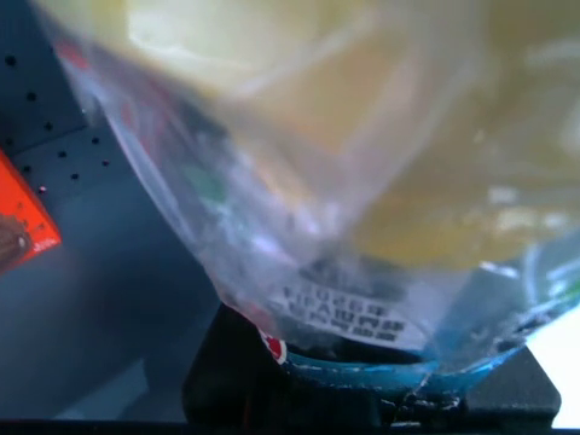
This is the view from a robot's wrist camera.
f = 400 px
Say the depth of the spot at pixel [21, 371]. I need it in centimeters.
Roughly 24.7 centimeters from the viewpoint.
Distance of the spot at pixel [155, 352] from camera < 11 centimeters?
nope
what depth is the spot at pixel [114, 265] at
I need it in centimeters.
Maybe 29.6 centimeters.
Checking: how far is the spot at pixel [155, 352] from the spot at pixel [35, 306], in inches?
I'd say 3.4 inches.
